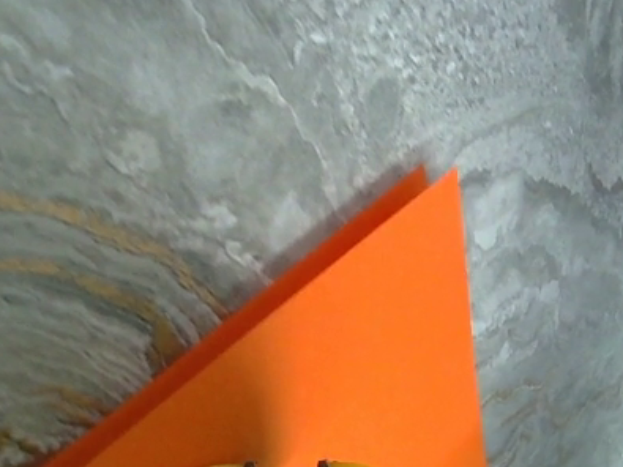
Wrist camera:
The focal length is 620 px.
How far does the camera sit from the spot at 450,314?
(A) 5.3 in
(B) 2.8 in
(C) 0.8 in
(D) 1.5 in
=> (A) 5.3 in
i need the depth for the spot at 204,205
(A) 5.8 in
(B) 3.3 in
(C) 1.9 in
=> (B) 3.3 in
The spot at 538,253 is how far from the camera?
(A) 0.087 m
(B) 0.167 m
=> (B) 0.167 m
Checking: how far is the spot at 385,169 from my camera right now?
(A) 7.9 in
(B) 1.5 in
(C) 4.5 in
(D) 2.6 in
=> (C) 4.5 in
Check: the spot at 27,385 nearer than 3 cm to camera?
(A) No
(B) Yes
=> (A) No
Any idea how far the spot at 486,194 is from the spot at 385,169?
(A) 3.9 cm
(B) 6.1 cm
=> (A) 3.9 cm
